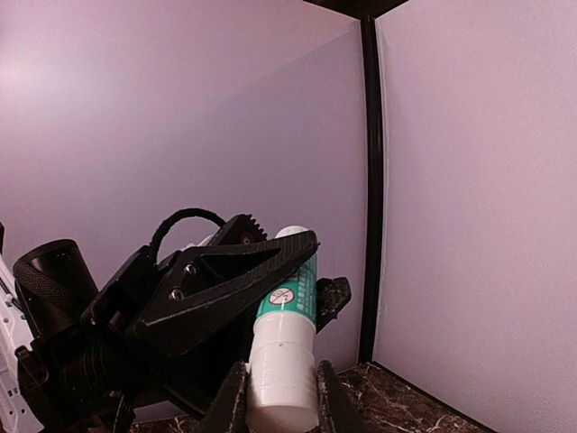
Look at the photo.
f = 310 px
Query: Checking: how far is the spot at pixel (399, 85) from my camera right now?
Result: Its depth is about 66.2 cm.
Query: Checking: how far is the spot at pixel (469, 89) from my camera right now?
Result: It's about 49.3 cm away.
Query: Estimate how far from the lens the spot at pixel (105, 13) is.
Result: 43.9 cm or so.
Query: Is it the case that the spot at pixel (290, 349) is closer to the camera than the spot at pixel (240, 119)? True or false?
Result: True
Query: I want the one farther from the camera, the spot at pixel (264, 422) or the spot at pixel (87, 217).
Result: The more distant is the spot at pixel (87, 217).
